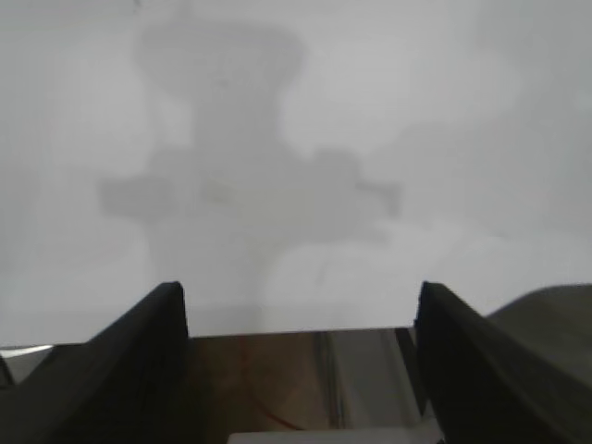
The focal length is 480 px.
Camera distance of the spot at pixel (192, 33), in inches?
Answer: approx. 10.0 inches
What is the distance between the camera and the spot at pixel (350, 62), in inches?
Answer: approx. 10.1 inches
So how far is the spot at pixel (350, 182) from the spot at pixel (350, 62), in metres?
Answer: approx. 0.066 metres
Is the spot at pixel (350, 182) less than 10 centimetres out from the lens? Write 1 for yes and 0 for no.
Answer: 0
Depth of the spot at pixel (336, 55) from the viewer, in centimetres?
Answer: approx. 25.5 centimetres
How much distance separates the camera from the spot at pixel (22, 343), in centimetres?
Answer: approx. 30.7 centimetres
